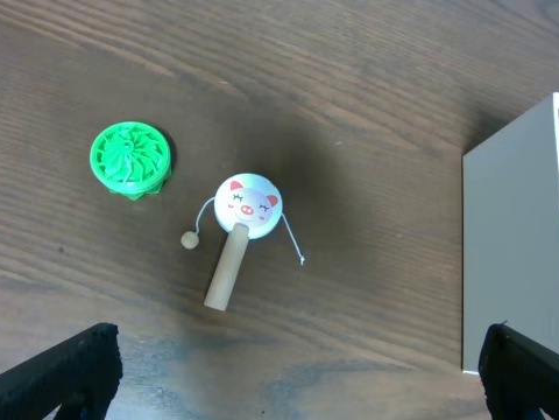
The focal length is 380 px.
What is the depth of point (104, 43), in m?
0.305
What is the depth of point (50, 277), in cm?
24.5
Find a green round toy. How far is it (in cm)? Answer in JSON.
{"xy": [131, 151], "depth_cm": 25.3}
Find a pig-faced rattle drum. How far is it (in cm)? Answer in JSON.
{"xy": [247, 198], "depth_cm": 27.9}
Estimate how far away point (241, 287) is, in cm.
26.9
